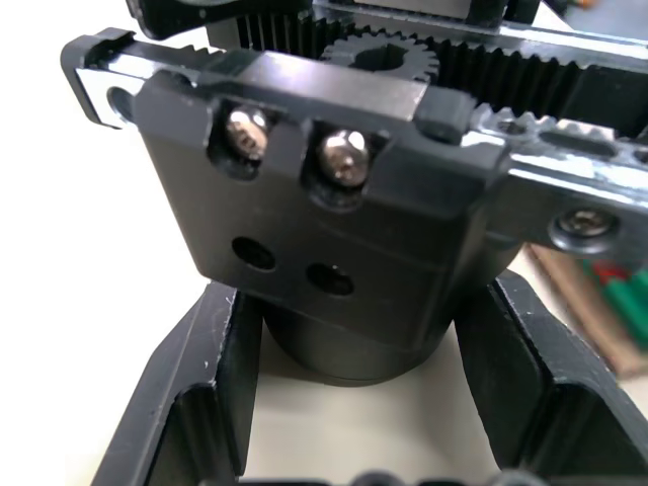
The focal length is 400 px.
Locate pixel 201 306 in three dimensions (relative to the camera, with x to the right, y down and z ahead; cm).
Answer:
(-2.1, 1.2, 7.0)

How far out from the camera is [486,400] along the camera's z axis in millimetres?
70

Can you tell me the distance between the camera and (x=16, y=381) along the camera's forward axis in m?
0.087

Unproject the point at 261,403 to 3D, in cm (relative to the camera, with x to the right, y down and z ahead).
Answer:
(-1.3, 3.5, 8.7)

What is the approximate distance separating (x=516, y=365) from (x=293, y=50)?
0.205 ft

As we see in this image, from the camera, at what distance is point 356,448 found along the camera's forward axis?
3.16 inches

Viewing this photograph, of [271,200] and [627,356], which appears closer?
[271,200]

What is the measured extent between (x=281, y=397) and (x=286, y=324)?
21mm

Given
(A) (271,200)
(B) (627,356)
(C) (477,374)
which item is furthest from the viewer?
(B) (627,356)

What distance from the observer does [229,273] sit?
0.199 ft

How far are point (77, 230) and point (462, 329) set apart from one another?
0.346ft

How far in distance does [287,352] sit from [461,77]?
64mm

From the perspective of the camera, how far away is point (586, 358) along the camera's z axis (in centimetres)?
6.0

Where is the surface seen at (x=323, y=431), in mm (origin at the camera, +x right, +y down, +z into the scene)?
(0, 40, 82)

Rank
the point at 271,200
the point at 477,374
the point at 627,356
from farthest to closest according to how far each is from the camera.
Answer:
the point at 627,356, the point at 477,374, the point at 271,200

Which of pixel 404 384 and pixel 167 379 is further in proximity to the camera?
pixel 404 384

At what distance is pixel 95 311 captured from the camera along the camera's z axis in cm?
9.9

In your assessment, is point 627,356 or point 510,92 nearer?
point 510,92

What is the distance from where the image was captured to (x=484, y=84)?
0.062 m

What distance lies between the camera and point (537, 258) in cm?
11.7

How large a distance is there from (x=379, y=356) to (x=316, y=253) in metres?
0.032

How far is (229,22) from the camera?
0.065m

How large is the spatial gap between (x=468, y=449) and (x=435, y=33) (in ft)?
0.254
